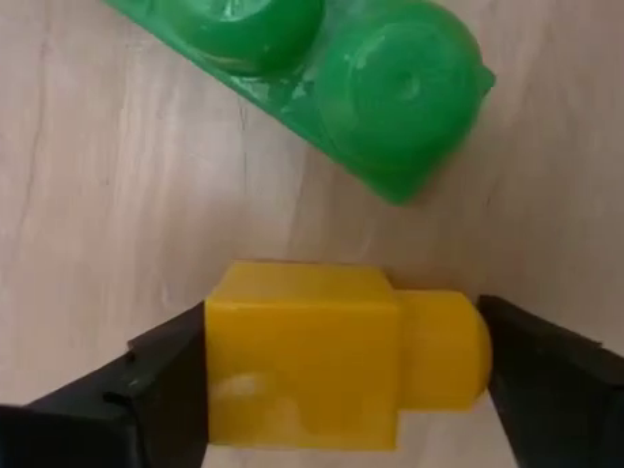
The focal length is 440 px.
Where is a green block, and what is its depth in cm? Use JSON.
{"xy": [362, 70], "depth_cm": 6.6}
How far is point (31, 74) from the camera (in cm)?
10.4
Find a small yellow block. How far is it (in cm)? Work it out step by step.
Position in the image: (302, 320)
Edges: (207, 352), (398, 358)
Span in pixels = √((398 − 207)² + (358 − 352)²) = 191 px
Physical span ≈ 3.6 cm
Depth = focal length × physical span / span in pixels = 440 × 3.6 / 191 = 8.3 cm
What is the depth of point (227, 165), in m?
0.11
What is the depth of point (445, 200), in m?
0.10
